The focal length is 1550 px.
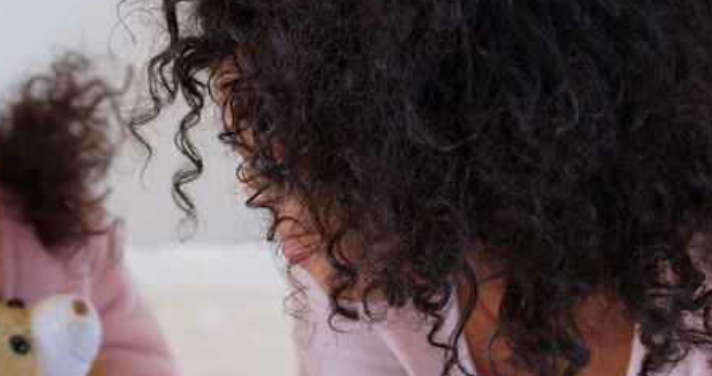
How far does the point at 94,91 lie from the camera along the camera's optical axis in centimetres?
138

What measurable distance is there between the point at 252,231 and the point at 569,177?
276mm

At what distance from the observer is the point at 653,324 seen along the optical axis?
30.0 inches

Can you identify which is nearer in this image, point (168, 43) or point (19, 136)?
point (168, 43)

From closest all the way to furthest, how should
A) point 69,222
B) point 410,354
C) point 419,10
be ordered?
point 419,10, point 410,354, point 69,222

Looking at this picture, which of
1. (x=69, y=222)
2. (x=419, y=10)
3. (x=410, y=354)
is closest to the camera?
(x=419, y=10)

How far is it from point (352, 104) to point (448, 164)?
0.17 ft

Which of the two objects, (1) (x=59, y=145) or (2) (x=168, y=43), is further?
(1) (x=59, y=145)

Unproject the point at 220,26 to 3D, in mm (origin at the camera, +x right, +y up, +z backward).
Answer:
(-63, 75, -719)

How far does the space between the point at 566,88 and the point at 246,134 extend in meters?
0.15

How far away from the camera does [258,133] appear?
2.34 ft

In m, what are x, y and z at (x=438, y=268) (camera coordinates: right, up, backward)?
(0.04, -0.04, -0.72)

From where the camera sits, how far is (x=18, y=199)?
1.24 meters

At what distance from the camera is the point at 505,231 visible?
0.72 meters

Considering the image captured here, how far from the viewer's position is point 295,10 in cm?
69

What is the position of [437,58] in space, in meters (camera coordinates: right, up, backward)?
(0.03, 0.06, -0.68)

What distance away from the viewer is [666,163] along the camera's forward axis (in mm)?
726

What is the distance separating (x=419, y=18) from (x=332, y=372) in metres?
0.39

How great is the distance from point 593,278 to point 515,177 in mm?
77

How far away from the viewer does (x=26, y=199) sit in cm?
124

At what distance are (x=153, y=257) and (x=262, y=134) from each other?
1193 mm

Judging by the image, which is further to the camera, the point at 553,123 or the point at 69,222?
the point at 69,222

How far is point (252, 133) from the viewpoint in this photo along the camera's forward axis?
28.4 inches
